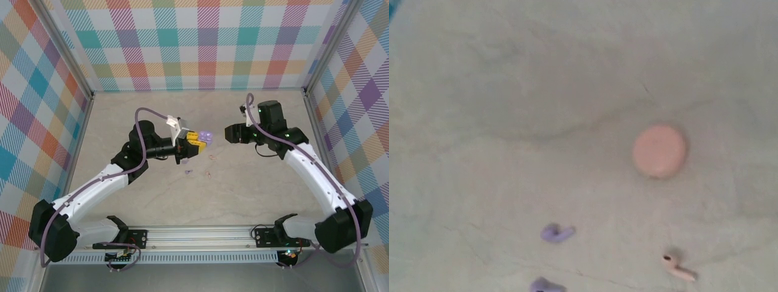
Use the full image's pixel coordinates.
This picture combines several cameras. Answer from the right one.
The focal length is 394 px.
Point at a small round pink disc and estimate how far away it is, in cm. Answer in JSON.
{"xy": [660, 149], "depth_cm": 34.8}
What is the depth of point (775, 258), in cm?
29.9
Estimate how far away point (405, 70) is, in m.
0.591
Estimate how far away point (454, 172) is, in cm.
47.6
